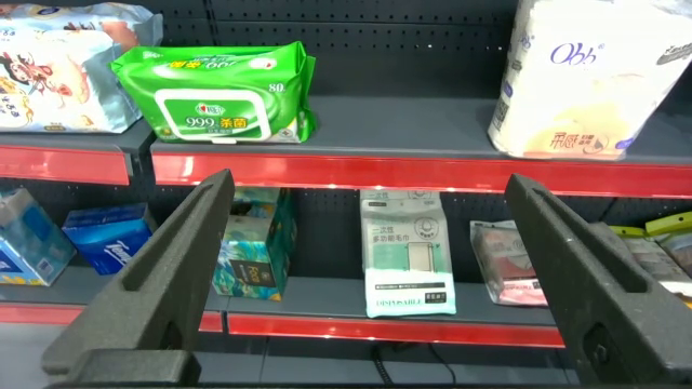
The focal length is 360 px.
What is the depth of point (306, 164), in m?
0.418
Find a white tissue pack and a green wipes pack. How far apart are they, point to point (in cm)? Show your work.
White tissue pack: pixel (599, 55), depth ≈ 33.8 cm
Green wipes pack: pixel (222, 95), depth ≈ 36.5 cm
Offset across the image ≈ 36.6 cm
Depth offset = 36.5 − 33.8 = 2.7 cm
Distance = √(offset across the image² + depth offset²) = √(36.6² + 2.7²) = 36.7 cm
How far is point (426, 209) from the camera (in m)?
0.740
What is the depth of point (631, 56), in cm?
33.9
